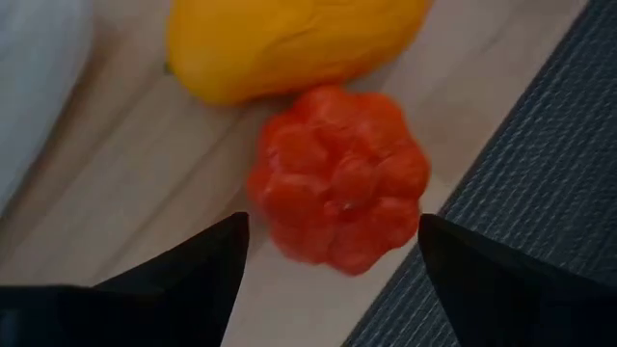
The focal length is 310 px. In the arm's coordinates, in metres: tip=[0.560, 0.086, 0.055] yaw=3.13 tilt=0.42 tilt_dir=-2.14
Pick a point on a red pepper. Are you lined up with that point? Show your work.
Red pepper: at (337, 182)
Where the gripper would land: (339, 230)
Offset right in the picture ≈ -0.001 m
Offset up in the picture ≈ 0.016 m
Picture right, in the arm's axes = (cos(yaw), sin(yaw)) = (cos(3.13), sin(3.13)) = (-1.000, 0.012)
Picture up, in the arm's axes = (-sin(yaw), cos(yaw)) = (-0.012, -1.000)
Move = offset right * picture right + offset up * picture up = -0.001 * (-1.000, 0.012) + 0.016 * (-0.012, -1.000) = (0.001, -0.016) m
New position = tip + move = (0.560, 0.086) + (0.001, -0.016) = (0.561, 0.070) m
Length of the move = sqrt(0.001^2 + (-0.016)^2) = 0.016 m
Lined up (within 0.02 m)? 0.016 < 0.02, so yes
